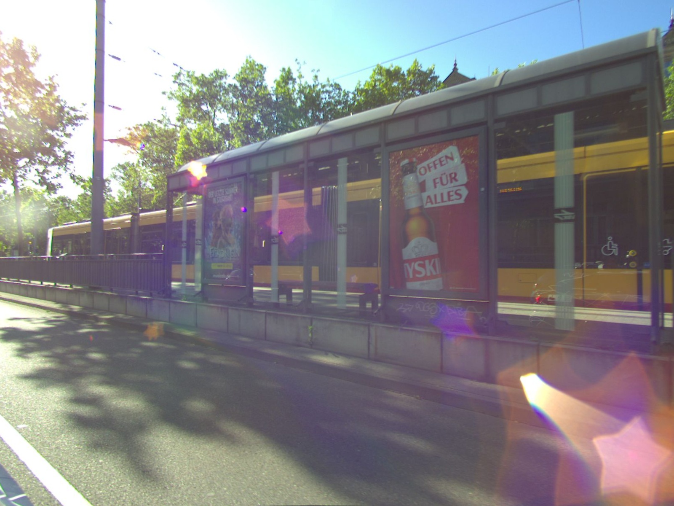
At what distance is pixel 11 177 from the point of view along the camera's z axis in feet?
61.4

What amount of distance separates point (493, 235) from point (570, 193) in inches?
31.6

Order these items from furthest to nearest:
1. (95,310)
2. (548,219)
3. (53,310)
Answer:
(53,310), (95,310), (548,219)

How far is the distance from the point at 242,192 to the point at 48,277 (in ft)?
34.0

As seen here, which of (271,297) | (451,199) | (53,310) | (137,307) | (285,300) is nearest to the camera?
(451,199)

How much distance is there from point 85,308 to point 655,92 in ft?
36.8

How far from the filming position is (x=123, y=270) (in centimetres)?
1017

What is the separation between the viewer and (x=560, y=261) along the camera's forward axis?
423cm

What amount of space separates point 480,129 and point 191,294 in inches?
238

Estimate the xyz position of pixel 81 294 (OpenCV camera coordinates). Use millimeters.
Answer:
(-7121, 1118, 11406)

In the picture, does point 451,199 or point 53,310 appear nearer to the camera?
point 451,199

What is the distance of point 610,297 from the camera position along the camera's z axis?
7.08 m

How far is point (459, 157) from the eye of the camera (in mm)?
4829

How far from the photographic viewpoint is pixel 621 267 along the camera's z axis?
22.8 feet

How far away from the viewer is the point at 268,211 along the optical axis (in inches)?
268

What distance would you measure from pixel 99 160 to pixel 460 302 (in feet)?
37.0

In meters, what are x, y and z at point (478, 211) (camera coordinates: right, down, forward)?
(1.54, -0.45, 4.67)

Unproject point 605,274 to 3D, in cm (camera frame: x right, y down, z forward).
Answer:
(438, 33, 710)

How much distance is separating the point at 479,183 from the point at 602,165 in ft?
12.6

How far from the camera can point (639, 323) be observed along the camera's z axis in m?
4.38

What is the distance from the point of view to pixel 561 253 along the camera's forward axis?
4249 millimetres

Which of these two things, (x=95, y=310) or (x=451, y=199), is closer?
(x=451, y=199)
